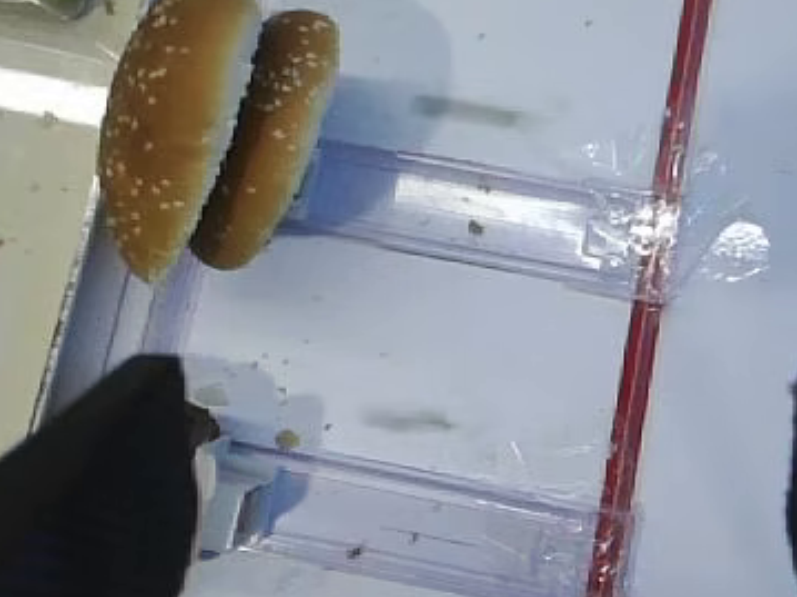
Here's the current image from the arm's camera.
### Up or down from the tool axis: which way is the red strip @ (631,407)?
Down

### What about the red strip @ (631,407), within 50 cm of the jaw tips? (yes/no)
Yes

